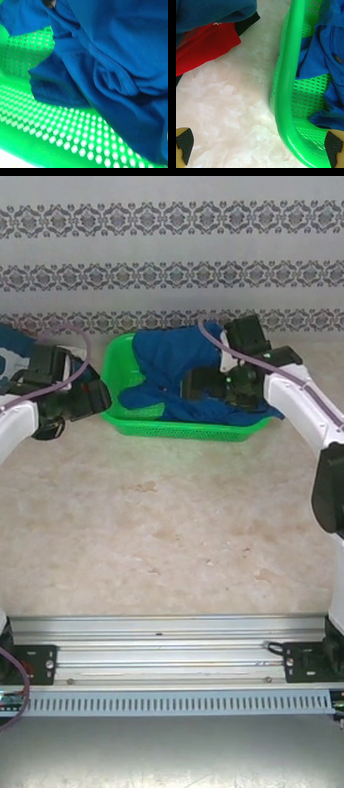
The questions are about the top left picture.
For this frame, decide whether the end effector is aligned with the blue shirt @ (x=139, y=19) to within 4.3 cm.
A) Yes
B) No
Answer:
B
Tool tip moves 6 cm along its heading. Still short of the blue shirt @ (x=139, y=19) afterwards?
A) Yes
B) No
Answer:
A
